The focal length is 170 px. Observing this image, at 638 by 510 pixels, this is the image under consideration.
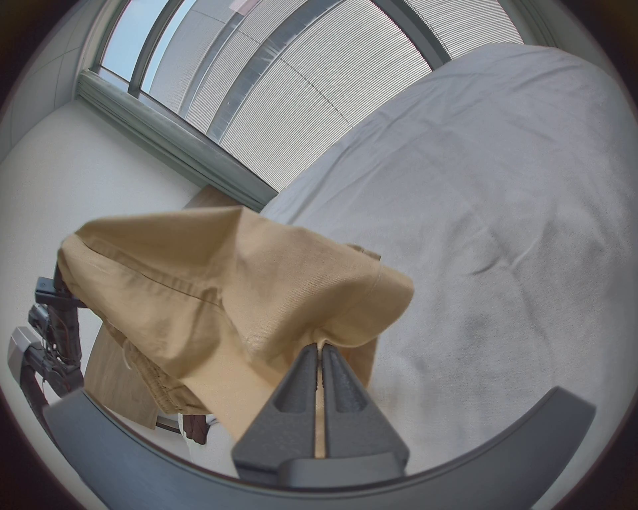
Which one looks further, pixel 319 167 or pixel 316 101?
pixel 316 101

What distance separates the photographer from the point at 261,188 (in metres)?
1.168

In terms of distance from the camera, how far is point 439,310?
12.6 centimetres

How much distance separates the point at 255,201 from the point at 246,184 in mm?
146

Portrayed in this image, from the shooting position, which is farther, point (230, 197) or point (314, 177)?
point (230, 197)

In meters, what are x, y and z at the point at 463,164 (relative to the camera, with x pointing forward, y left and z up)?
(0.171, -0.193, 0.122)

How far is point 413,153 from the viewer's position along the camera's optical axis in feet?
0.867

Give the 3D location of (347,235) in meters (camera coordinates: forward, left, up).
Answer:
(0.285, -0.049, 0.032)

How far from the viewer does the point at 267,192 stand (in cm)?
119.6

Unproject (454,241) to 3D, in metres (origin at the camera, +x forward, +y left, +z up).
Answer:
(0.144, -0.135, 0.014)

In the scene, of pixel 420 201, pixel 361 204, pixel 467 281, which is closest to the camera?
pixel 467 281

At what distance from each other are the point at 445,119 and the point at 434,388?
1.432 ft

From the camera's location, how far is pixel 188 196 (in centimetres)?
105.4

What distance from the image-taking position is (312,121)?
0.890 meters

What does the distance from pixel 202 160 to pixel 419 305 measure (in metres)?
1.396

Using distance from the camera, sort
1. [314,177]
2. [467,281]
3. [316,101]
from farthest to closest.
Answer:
[316,101]
[314,177]
[467,281]

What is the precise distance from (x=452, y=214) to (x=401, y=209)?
0.075 metres

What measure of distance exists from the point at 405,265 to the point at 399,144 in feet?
0.982

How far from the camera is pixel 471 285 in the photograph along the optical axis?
0.375ft

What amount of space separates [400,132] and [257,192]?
1.065 m

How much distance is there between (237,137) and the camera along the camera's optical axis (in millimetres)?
990

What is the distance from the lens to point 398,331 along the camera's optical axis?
0.477ft

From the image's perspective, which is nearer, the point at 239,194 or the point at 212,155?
the point at 212,155
